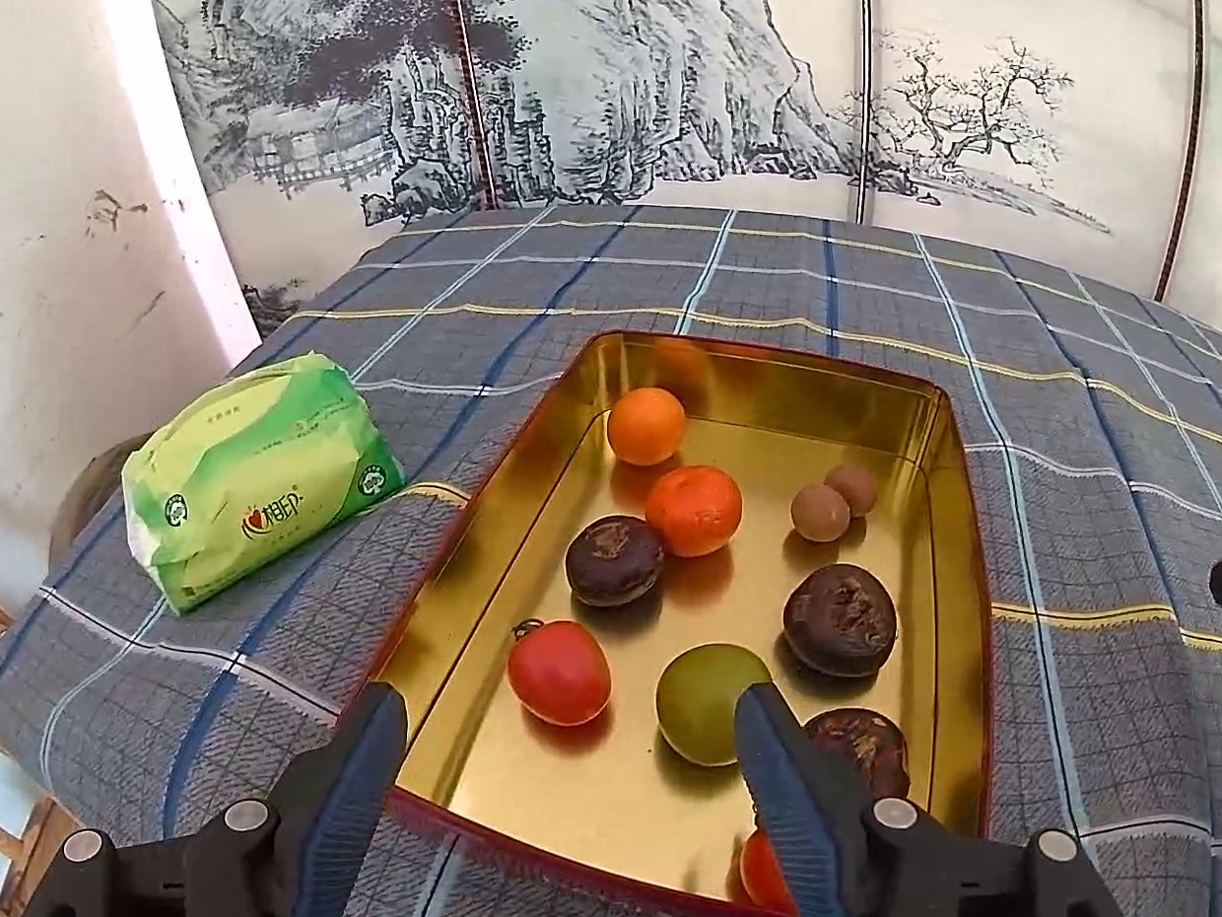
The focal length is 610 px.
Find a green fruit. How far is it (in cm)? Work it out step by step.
Location: (705, 700)
Edges: (682, 758), (730, 644)
Size in the image = sqrt((730 - 682)**2 + (758 - 644)**2) = 124 px
Actual size ~ 3.8 cm
Distance from the camera = focal length * actual size / size in the image = 610 * 3.8 / 124 = 18.7 cm
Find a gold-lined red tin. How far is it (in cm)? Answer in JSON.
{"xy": [961, 498], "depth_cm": 20.1}
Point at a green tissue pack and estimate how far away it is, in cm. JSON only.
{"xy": [261, 483], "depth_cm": 24.7}
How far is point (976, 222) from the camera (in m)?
0.58
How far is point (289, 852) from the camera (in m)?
0.06
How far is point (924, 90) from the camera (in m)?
0.49
